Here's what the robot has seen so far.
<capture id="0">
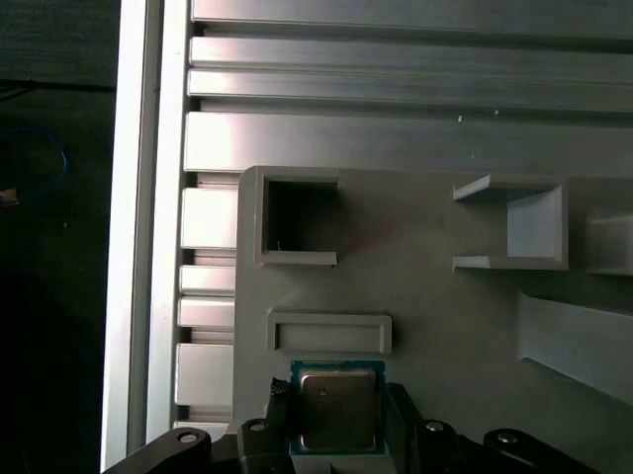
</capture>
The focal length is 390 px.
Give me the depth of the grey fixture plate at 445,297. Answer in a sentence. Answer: The grey fixture plate at 445,297 sits 19.4 cm from the camera.
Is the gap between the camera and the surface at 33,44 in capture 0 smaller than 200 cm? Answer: Yes.
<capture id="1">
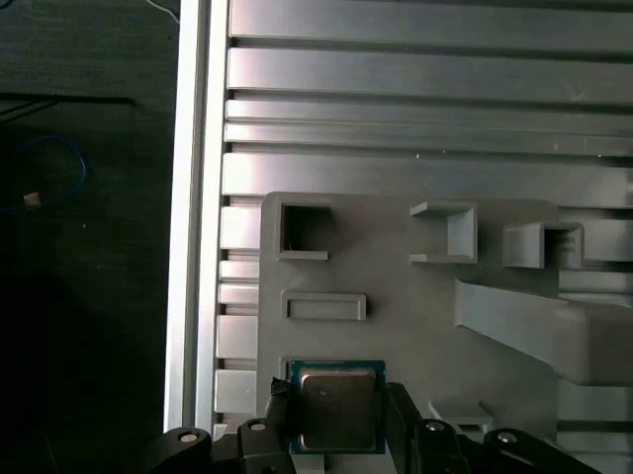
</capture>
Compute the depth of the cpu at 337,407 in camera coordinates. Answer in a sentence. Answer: The camera sees the cpu at 337,407 at a depth of 14.6 cm.
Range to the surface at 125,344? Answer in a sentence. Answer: The distance between the lens and the surface at 125,344 is 112.5 cm.
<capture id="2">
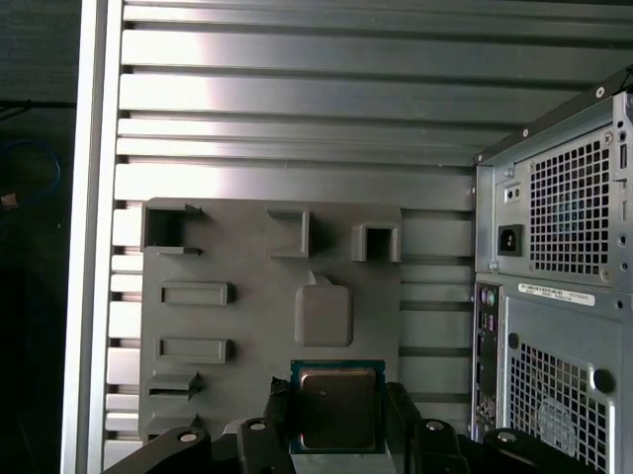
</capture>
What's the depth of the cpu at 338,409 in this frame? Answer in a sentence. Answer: The cpu at 338,409 has a depth from the camera of 14.8 cm.
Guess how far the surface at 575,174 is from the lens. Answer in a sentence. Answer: From the viewpoint of this photo, the surface at 575,174 is 23.1 cm away.
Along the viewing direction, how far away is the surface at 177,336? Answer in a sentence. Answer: In camera coordinates, the surface at 177,336 has a depth of 32.8 cm.
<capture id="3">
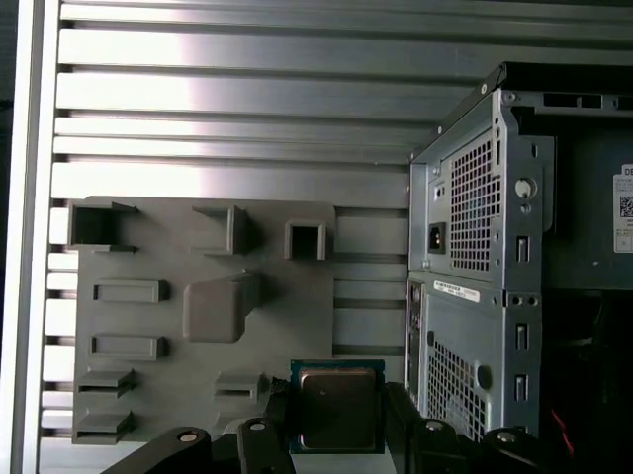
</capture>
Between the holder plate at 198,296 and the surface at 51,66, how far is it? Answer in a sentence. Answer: In the real scene, the surface at 51,66 and the holder plate at 198,296 are separated by 29.4 cm, point to point.
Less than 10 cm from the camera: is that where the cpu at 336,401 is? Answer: No.
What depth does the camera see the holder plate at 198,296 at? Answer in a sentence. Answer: The camera sees the holder plate at 198,296 at a depth of 19.4 cm.
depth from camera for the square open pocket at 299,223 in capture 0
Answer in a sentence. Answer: The depth of the square open pocket at 299,223 in capture 0 is 19.4 cm.
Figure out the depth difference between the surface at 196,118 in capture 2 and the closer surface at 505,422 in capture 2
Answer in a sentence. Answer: Relative to the surface at 505,422 in capture 2, the surface at 196,118 in capture 2 is further back by 6.8 cm.
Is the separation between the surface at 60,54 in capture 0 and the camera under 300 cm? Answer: Yes.
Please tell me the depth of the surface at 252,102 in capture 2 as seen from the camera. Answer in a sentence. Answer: The surface at 252,102 in capture 2 has a depth from the camera of 34.1 cm.
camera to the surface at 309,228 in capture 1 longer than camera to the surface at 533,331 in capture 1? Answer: Yes.
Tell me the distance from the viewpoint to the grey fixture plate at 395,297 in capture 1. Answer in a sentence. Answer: Relative to the camera, the grey fixture plate at 395,297 in capture 1 sits at a depth of 28.1 cm.
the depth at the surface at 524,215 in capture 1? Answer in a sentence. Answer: The depth at the surface at 524,215 in capture 1 is 28.4 cm.
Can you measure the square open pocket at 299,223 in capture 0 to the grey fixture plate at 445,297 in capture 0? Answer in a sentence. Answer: The segment joining the square open pocket at 299,223 in capture 0 and the grey fixture plate at 445,297 in capture 0 has a length of 8.1 cm.
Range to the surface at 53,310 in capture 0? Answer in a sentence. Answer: The range from the camera to the surface at 53,310 in capture 0 is 104.8 cm.
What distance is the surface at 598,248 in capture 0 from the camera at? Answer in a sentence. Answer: The distance between the lens and the surface at 598,248 in capture 0 is 19.0 cm.
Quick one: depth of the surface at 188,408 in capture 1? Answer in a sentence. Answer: The surface at 188,408 in capture 1 is at a depth of 28.5 cm.
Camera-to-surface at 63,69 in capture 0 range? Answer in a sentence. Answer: The z-distance from the camera to the surface at 63,69 in capture 0 is 106.6 cm.
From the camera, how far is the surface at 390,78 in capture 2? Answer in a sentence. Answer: The surface at 390,78 in capture 2 has a depth from the camera of 34.4 cm.
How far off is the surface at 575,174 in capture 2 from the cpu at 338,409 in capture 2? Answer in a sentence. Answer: The distance separating the cpu at 338,409 in capture 2 and the surface at 575,174 in capture 2 is roughly 19.8 cm.
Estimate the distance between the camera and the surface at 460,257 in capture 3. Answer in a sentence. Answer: The depth at the surface at 460,257 in capture 3 is 25.6 cm.
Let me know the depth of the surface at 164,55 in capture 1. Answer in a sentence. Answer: The distance between the lens and the surface at 164,55 in capture 1 is 114.7 cm.
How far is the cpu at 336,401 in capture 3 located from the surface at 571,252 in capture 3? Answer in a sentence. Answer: The direct distance between the cpu at 336,401 in capture 3 and the surface at 571,252 in capture 3 works out to 13.2 cm.
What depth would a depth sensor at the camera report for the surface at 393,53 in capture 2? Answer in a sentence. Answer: The estimated depth of the surface at 393,53 in capture 2 from the camera is 34.4 cm.
